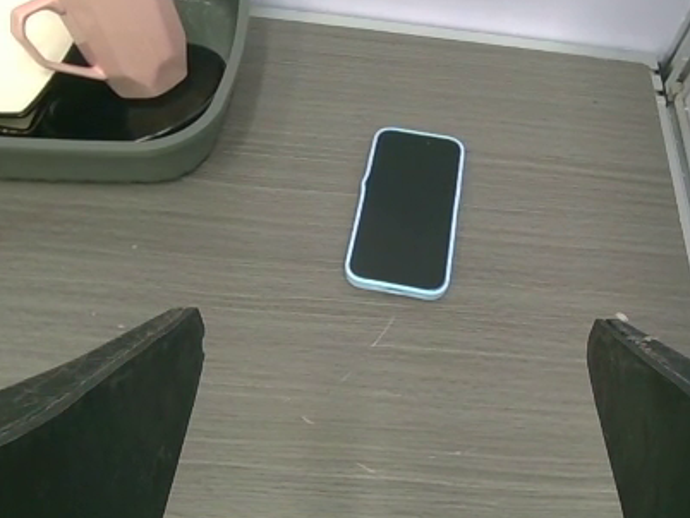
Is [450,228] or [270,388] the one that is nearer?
[270,388]

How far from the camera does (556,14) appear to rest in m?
0.638

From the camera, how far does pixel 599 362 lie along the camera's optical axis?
13.8 centimetres

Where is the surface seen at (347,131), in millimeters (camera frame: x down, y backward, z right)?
(-107, -565, 3)

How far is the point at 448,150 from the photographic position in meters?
0.544

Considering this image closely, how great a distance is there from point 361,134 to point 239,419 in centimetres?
25.6

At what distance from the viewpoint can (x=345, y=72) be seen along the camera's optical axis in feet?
1.974

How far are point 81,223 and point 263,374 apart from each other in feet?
0.598

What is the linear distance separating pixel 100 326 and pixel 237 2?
283mm

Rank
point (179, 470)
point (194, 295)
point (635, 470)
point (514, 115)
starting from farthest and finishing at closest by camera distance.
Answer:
point (514, 115) → point (194, 295) → point (179, 470) → point (635, 470)

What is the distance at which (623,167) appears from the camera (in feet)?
1.822

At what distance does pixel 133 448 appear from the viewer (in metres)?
0.118

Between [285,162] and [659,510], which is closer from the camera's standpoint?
[659,510]

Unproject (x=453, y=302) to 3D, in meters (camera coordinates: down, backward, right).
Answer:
(0.032, -0.481, 0.079)

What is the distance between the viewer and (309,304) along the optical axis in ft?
1.568

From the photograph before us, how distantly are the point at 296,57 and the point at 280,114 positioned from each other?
2.79 inches

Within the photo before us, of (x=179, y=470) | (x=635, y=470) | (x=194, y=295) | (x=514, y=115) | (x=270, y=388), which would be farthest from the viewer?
(x=514, y=115)

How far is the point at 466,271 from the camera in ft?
1.625

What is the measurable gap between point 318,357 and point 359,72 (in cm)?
27.7

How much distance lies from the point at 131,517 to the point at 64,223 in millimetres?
432

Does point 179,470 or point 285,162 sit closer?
point 179,470

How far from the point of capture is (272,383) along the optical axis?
0.447 metres

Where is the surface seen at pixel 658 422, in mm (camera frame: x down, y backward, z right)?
(27, -106, 51)
